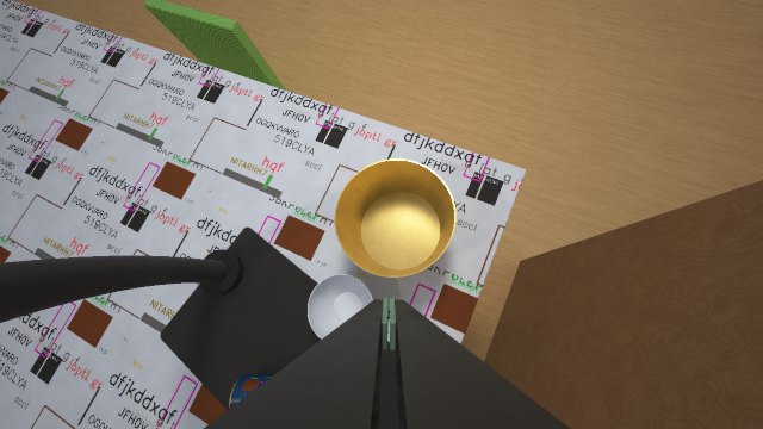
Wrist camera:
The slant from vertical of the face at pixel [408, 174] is 9°.
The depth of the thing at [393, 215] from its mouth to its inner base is 116 mm.
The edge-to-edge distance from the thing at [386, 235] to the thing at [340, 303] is 30 mm.
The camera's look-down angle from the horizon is 74°.
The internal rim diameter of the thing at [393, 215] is 191 mm.
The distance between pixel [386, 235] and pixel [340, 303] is 157 mm.
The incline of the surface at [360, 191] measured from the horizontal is 81°.
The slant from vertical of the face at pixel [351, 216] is 9°.
